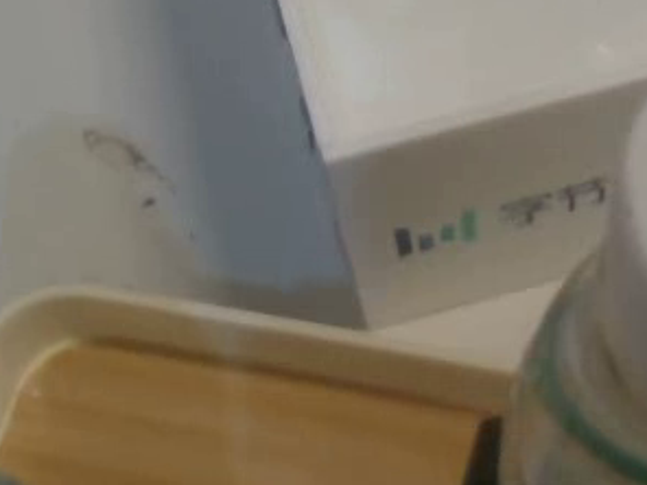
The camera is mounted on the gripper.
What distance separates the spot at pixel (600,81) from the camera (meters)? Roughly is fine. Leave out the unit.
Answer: 0.25
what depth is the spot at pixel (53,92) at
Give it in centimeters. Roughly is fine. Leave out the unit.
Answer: 35
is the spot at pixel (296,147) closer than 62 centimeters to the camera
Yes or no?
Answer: Yes
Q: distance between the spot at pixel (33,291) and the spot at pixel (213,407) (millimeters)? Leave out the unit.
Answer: 48
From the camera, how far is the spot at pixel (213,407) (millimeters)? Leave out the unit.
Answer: 303
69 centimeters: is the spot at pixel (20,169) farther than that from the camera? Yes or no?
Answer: No
